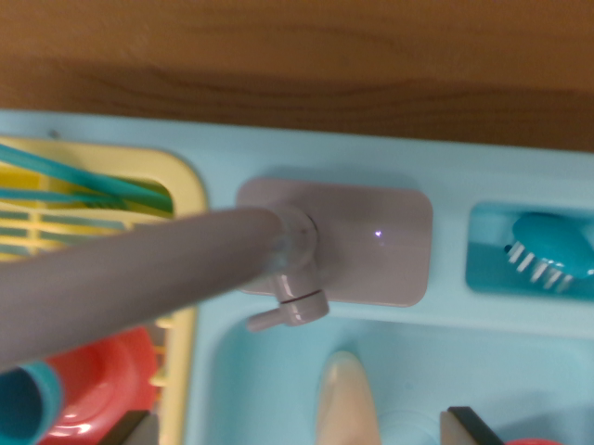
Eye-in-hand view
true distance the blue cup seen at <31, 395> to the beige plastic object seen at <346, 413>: 0.156 meters.
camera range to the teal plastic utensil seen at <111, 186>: 0.256 meters.
